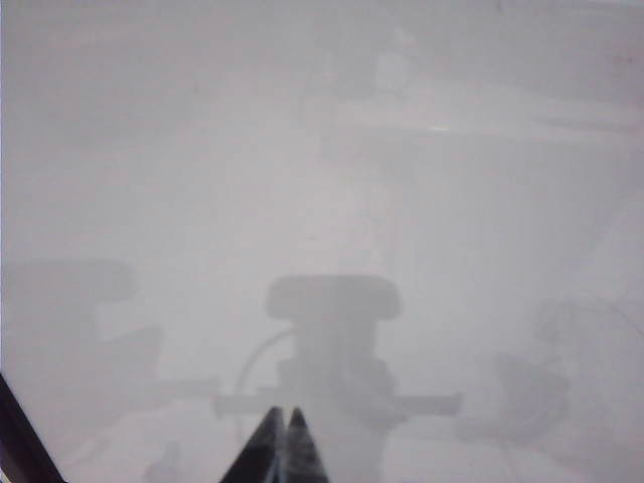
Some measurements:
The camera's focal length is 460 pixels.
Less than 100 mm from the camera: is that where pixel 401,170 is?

no

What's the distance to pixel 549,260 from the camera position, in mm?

241

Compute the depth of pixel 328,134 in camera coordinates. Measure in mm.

220

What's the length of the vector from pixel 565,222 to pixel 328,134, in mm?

130

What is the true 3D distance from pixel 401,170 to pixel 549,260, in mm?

92

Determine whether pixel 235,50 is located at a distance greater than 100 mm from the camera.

yes

